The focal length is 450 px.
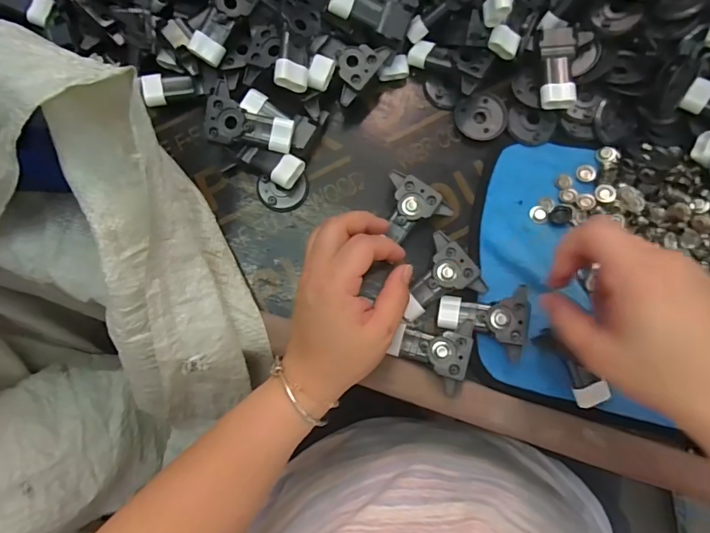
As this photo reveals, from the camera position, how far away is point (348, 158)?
1.258ft

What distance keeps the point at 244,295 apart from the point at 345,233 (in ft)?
0.329

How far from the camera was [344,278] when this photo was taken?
0.953 ft

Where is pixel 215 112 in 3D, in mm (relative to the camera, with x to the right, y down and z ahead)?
(-106, -116, 343)

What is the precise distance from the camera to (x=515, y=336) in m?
0.334

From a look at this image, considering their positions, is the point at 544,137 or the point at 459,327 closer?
the point at 459,327

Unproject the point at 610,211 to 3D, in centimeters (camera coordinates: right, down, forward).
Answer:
(20.4, -4.3, 36.1)

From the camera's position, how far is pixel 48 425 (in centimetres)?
53.7

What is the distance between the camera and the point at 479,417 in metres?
0.341

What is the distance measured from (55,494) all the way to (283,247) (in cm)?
40.9

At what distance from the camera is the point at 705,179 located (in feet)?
1.167

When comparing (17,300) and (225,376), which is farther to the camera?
(17,300)

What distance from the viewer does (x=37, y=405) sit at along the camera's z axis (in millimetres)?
543

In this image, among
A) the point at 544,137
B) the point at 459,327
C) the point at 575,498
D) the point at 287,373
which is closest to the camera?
the point at 287,373

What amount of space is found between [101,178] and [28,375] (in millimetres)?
405

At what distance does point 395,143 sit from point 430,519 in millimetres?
288

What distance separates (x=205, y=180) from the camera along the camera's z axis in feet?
1.243

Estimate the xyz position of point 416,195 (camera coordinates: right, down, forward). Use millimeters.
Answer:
(47, -55, 349)

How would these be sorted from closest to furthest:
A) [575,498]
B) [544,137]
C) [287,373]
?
[287,373] → [544,137] → [575,498]

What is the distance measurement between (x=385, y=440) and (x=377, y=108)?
0.981ft

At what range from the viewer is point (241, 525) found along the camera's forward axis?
29.9 cm

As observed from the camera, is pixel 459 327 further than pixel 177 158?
No

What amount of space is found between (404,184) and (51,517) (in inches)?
20.39
